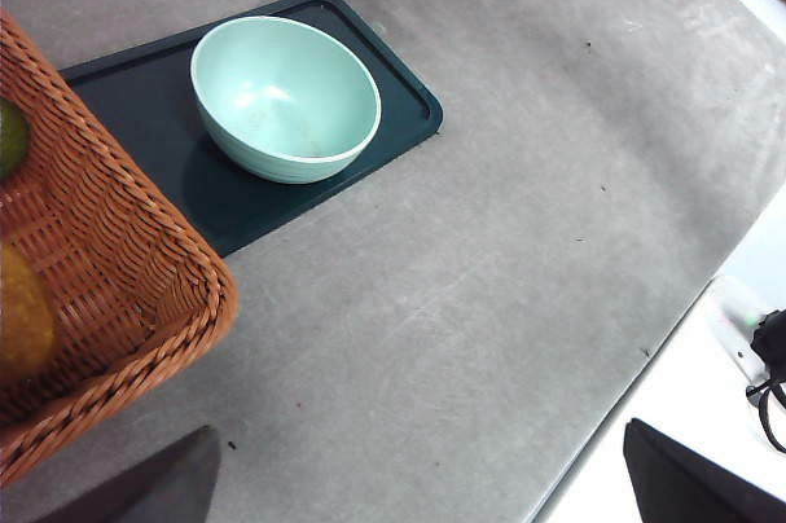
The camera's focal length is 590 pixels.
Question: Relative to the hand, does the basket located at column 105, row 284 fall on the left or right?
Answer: left

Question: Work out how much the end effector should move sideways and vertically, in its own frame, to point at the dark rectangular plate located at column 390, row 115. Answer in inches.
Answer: left: 1.1in and up: 1.6in

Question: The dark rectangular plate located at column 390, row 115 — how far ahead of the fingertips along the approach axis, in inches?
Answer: around 15.7in

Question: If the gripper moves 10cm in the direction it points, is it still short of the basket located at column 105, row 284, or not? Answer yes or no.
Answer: yes

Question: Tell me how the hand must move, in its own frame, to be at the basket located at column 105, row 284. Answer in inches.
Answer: left: 7.1in, down: 1.5in and forward: 8.3in

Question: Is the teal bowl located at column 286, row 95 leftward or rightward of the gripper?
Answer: left

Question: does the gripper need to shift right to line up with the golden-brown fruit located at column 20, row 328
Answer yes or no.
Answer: no

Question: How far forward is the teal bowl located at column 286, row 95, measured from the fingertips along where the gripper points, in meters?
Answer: around 0.355m

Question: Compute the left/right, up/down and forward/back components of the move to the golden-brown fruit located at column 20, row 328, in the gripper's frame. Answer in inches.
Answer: left: 7.3in, down: 1.4in and forward: 5.6in

